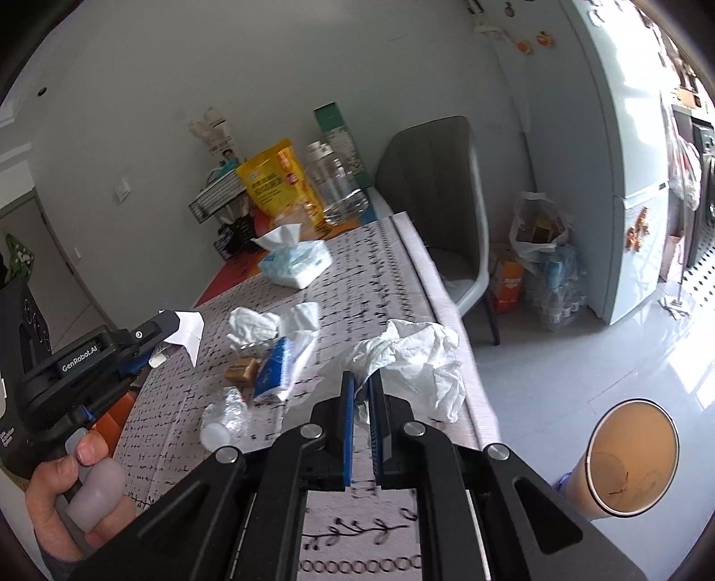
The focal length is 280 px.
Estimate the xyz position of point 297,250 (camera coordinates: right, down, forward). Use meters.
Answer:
(-0.110, -0.103, 0.491)

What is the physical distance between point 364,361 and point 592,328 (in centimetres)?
124.7

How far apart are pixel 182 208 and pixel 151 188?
216 mm

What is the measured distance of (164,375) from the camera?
19.55 inches

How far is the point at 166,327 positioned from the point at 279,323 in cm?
23.8

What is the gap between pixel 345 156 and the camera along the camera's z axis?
89.2cm

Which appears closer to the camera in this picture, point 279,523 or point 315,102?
point 279,523

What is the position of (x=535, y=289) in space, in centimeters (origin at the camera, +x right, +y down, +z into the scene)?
(76.4, -7.3, 100.0)

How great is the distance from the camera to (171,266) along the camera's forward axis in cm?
116.2

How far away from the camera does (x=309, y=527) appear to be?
17.0 cm

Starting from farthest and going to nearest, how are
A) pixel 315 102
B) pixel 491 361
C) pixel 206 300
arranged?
pixel 491 361 > pixel 315 102 > pixel 206 300

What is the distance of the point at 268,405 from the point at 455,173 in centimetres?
75.4

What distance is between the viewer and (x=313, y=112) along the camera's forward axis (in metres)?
0.79

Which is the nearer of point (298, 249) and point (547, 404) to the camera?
point (298, 249)

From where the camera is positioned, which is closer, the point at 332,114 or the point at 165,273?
the point at 332,114

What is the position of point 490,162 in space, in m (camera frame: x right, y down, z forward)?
(0.568, -0.614, 0.953)

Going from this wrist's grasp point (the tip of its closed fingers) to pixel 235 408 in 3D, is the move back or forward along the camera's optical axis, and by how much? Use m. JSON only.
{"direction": "forward", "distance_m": 0.157}

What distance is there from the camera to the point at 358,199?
689 millimetres

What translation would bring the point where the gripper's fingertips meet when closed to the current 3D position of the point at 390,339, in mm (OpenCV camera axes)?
(15, -21, 1)

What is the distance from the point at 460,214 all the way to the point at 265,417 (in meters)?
0.75

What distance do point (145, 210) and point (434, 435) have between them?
1.49m

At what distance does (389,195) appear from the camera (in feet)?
3.25

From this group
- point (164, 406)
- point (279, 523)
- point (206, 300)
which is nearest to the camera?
point (279, 523)

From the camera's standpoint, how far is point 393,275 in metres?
0.41

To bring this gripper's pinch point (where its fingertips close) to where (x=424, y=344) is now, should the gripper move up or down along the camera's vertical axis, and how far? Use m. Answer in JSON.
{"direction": "up", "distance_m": 0.019}

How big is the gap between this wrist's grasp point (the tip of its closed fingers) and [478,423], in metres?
0.14

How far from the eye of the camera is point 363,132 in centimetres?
90.4
